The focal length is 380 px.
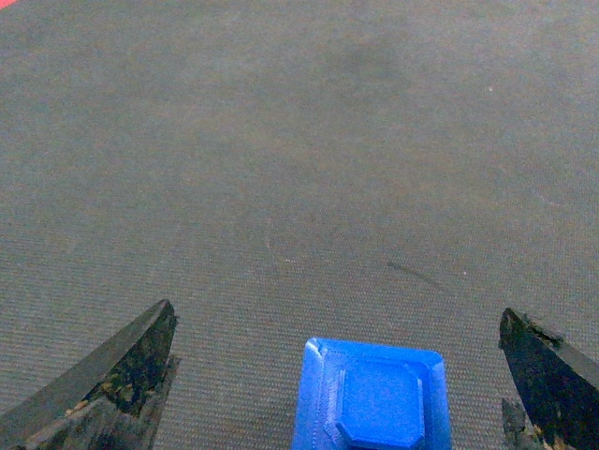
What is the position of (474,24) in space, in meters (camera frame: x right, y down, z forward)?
(0.227, -0.285, 0.508)

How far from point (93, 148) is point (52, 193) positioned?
56 mm

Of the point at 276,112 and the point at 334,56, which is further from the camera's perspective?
the point at 334,56

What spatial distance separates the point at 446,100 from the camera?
0.369 m

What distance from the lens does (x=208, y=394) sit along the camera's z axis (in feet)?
0.594

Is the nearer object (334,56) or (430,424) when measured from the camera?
(430,424)

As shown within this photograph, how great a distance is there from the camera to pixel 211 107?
1.177ft

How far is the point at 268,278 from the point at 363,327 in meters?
0.062

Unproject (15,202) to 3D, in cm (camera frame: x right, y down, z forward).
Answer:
(-20.9, -2.3, 27.0)

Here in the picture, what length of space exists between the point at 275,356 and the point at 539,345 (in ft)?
0.436

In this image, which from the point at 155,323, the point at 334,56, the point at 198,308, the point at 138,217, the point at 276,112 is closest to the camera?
the point at 155,323

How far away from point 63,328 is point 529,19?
64.9cm

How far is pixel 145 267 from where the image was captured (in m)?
0.230

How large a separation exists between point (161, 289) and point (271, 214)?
86 mm

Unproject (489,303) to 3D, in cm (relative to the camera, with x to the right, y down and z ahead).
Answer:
(10.4, 3.9, 21.4)

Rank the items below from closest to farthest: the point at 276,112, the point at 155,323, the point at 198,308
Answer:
the point at 155,323 < the point at 198,308 < the point at 276,112

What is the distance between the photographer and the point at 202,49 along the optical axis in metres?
0.448

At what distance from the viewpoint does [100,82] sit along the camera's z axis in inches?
15.42

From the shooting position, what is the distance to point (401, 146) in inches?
12.43

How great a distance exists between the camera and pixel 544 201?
0.272 meters

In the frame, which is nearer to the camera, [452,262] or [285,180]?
[452,262]

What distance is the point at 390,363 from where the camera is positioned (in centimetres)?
10.0

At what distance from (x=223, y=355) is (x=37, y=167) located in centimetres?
23.0
